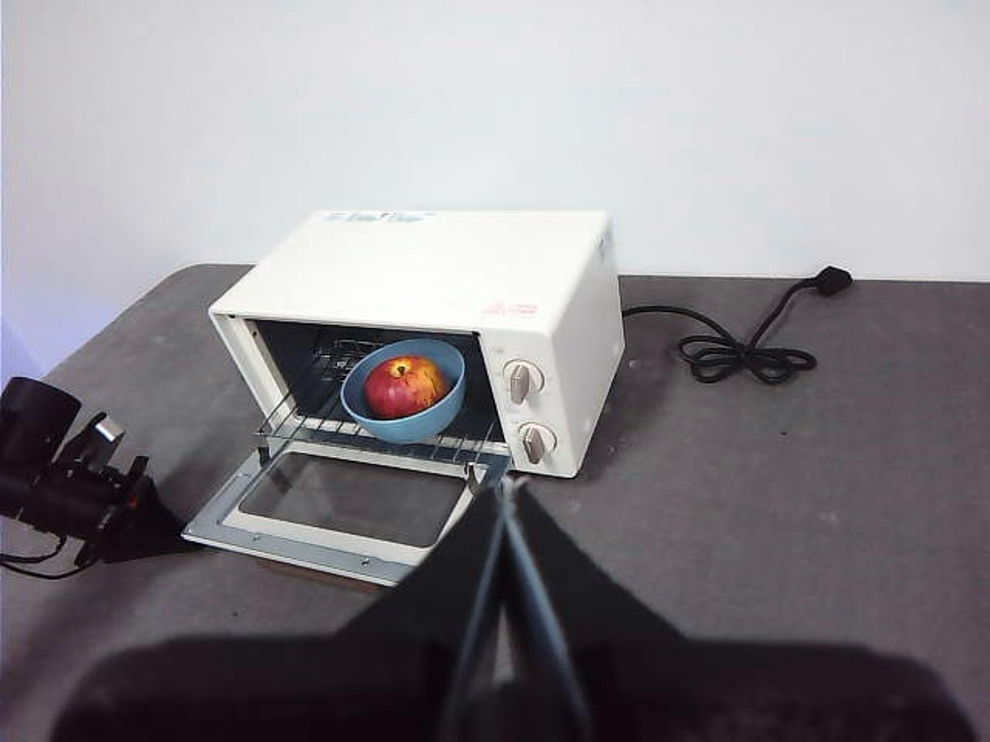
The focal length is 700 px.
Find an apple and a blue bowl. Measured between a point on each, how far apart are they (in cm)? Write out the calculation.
Apple: at (404, 385), depth: about 64.0 cm
Blue bowl: at (421, 425), depth: about 62.3 cm
Difference in the image plane: about 4.0 cm
Depth difference = 64.0 - 62.3 = 1.7 cm
Total distance = sqrt(difference in the image plane^2 + depth difference^2) = sqrt(4.0^2 + 1.7^2) = 4.3 cm
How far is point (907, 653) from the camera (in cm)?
51.8
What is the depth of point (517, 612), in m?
0.107
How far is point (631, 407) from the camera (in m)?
0.768
